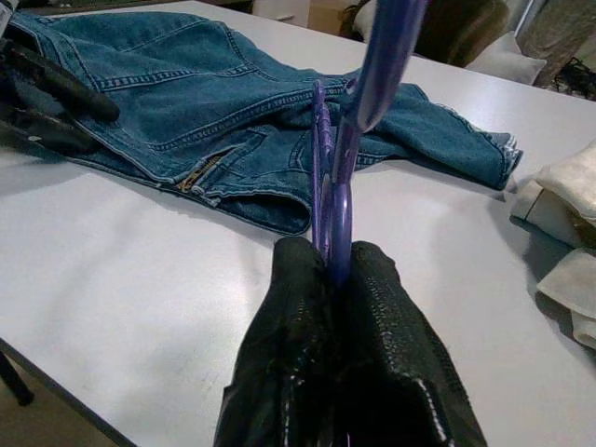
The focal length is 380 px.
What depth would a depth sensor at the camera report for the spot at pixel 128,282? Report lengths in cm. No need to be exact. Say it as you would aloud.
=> Twenty-one centimetres.
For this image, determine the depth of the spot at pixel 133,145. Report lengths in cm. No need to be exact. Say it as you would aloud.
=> Twenty-nine centimetres.
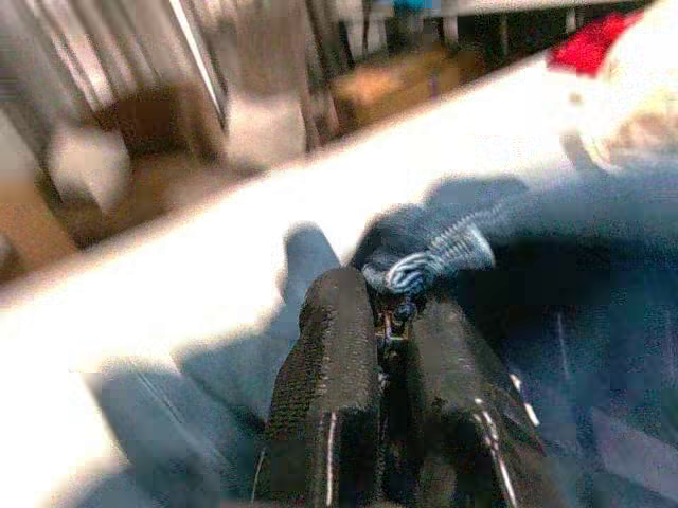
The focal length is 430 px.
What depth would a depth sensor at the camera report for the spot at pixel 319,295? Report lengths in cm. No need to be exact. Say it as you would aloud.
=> Eight centimetres.
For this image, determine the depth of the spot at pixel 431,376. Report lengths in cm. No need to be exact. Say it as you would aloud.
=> Six centimetres.
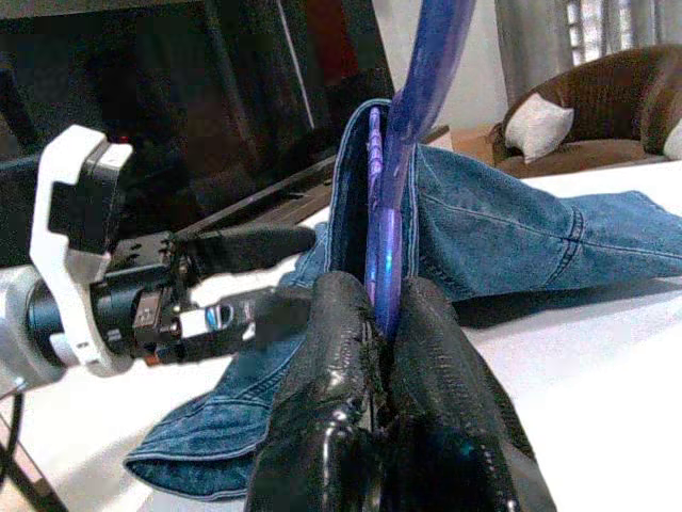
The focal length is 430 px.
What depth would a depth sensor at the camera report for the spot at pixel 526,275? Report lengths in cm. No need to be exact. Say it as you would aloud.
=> Thirty-one centimetres.
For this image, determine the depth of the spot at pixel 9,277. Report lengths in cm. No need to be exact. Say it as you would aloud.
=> Twenty-one centimetres.
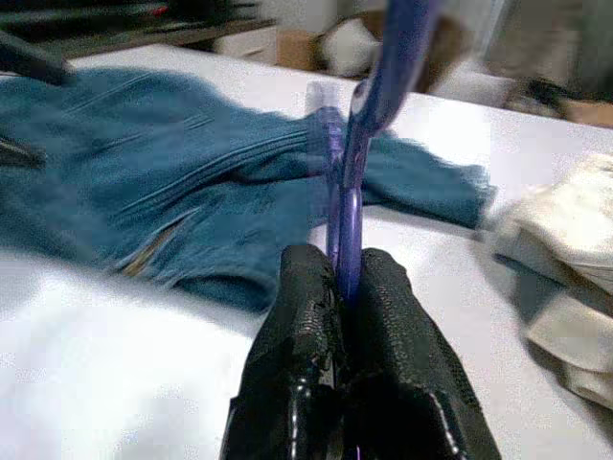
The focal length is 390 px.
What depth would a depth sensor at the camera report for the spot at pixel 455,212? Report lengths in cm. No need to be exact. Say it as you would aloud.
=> Thirty-two centimetres.
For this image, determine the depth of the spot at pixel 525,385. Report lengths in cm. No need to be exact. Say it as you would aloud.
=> Twenty-one centimetres.
